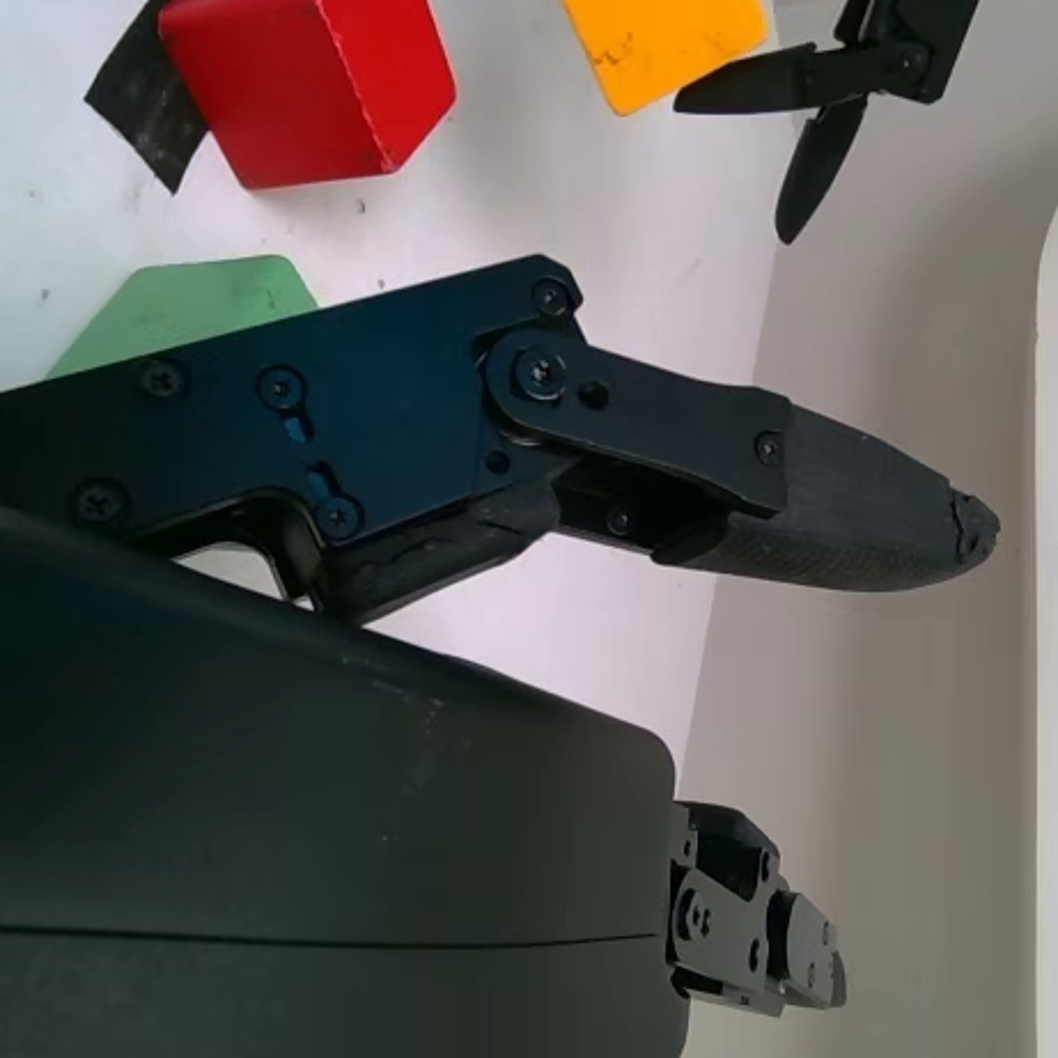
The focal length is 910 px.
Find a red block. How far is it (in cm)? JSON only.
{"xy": [313, 60], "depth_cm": 21.0}
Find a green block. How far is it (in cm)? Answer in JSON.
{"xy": [168, 304], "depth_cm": 20.3}
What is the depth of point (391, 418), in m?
0.085
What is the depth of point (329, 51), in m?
0.206
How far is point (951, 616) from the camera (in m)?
0.969
